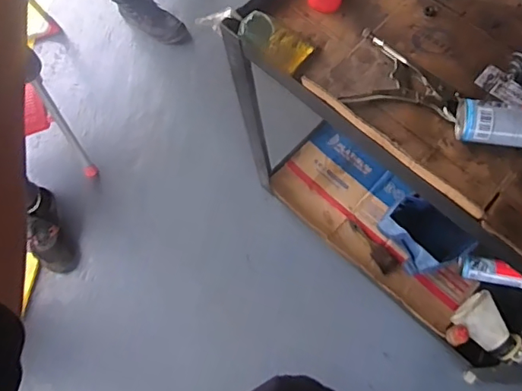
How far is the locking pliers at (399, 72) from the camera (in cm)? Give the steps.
Edge pixels: (364, 30), (454, 122)
Physical size across the line of sight ≈ 21.1 cm
Size in pixels = √((454 - 364)² + (122 - 30)²) = 129 px
Focal length ≈ 500 px
Depth = focal length × physical size / size in pixels = 500 × 21.1 / 129 = 81.8 cm
